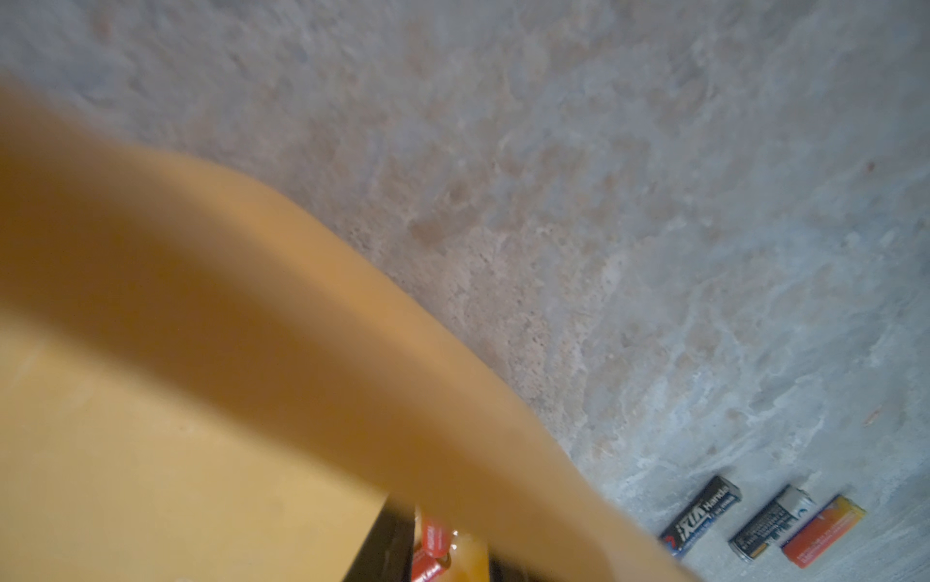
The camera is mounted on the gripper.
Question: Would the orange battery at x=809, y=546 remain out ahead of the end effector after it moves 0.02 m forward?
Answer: yes

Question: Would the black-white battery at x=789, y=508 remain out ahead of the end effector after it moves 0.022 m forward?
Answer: yes

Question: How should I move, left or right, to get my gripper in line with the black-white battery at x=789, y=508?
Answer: right

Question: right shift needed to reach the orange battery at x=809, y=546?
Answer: yes

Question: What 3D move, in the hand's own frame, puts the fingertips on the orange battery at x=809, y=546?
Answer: 0.194 m to the right / 0.099 m down / 0.043 m forward

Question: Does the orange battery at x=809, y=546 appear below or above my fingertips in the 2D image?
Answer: below

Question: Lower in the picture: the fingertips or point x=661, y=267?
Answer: the fingertips

